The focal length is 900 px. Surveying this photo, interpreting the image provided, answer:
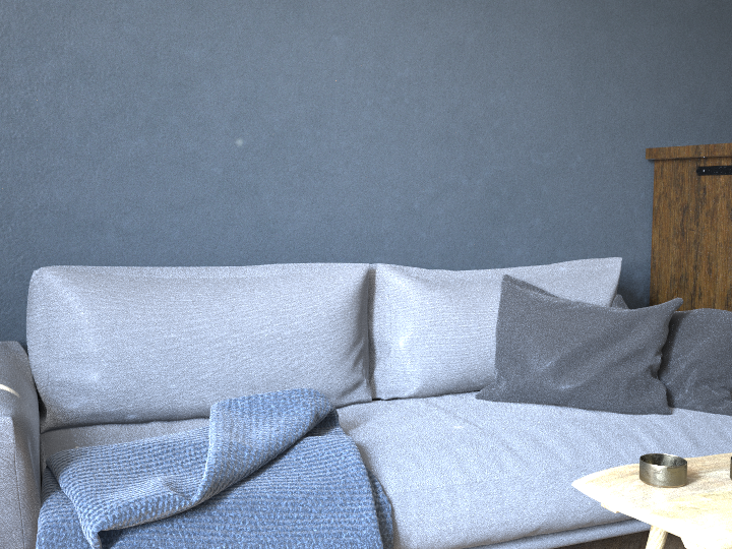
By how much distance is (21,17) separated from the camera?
236 cm

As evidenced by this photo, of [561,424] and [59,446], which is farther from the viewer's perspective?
[561,424]

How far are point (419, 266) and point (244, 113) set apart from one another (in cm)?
73

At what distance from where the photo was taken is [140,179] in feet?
8.24

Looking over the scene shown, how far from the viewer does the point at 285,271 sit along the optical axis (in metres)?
2.40

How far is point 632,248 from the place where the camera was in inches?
127

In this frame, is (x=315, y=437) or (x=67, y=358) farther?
(x=67, y=358)

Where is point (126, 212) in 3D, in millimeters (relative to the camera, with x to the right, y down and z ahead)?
(-654, -169, 2502)

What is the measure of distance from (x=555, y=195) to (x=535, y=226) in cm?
13

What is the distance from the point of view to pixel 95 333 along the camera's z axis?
2.13 metres

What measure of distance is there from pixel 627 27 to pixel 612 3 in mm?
105

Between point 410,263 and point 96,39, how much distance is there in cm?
113

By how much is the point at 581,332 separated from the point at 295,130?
40.1 inches

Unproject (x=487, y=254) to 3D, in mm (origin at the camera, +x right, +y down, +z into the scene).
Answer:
(403, -66, 2974)

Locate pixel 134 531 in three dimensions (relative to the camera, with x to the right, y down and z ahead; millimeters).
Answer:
(-403, 448, 1607)

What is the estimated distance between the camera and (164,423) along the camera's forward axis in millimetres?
2216

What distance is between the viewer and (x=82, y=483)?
5.46ft

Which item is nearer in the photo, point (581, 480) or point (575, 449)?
point (581, 480)

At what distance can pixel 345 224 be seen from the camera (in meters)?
2.76

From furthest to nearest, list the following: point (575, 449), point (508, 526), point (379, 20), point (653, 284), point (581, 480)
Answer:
1. point (653, 284)
2. point (379, 20)
3. point (575, 449)
4. point (508, 526)
5. point (581, 480)

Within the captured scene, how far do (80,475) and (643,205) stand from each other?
2243mm

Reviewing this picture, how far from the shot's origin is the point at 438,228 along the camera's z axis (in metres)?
2.89

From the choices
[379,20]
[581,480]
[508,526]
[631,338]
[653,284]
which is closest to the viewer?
[581,480]
